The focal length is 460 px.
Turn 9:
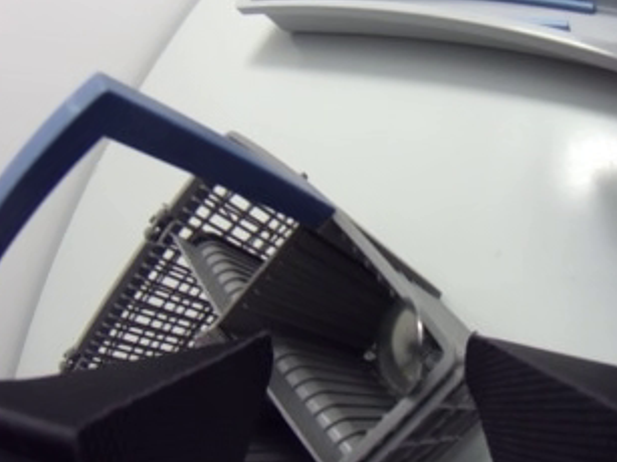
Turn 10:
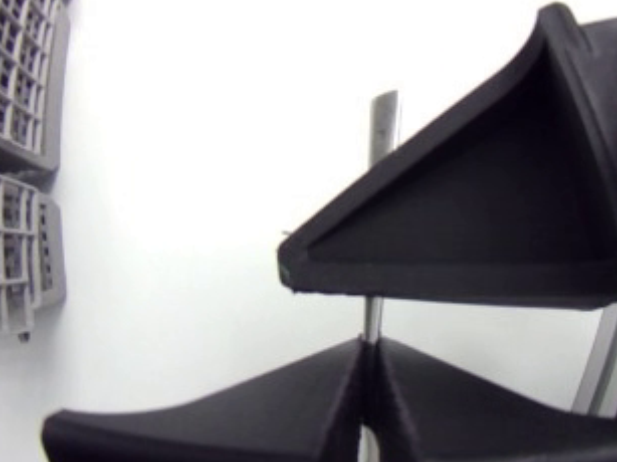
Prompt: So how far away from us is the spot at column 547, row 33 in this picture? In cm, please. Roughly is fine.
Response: 6

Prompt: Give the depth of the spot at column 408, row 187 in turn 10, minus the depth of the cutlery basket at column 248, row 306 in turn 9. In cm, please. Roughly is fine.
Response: -8

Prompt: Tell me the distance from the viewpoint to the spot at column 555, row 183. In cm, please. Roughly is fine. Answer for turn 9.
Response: 23

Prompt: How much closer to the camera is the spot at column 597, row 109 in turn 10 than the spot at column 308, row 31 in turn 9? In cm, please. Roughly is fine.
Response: 35

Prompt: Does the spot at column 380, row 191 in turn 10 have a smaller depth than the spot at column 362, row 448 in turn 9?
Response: Yes

